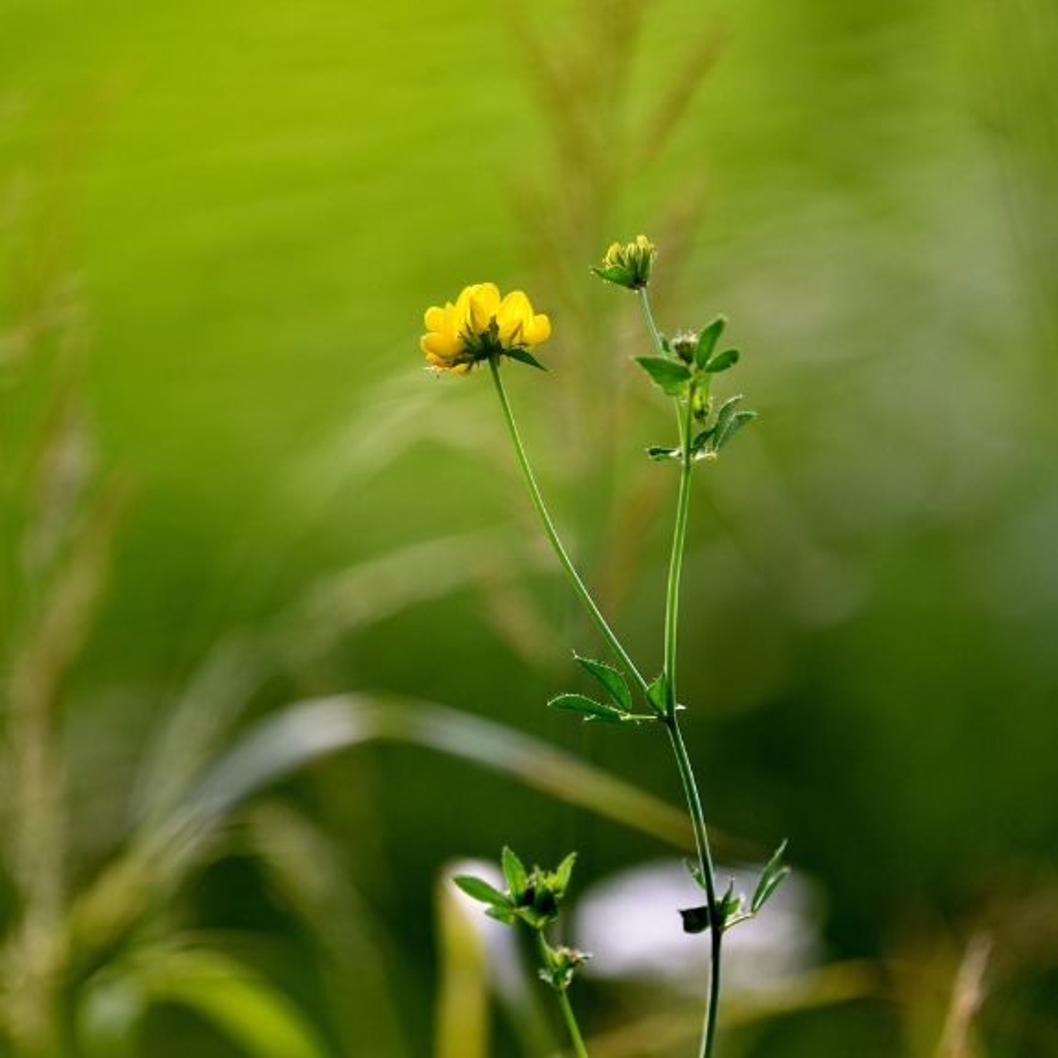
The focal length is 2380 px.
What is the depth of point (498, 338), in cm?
47.8
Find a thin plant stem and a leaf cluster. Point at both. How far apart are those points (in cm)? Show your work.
Thin plant stem: pixel (555, 537), depth ≈ 42.5 cm
Leaf cluster: pixel (695, 386), depth ≈ 45.7 cm
Difference across the image ≈ 4.0 cm
Depth difference = 45.7 − 42.5 = 3.2 cm
Distance = √(difference across the image² + depth difference²) = √(4.0² + 3.2²) = 5.1 cm
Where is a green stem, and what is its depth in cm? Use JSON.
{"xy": [673, 713], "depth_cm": 44.4}
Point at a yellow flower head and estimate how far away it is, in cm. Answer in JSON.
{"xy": [482, 329], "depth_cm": 47.8}
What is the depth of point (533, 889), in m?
0.460
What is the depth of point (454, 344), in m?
0.478
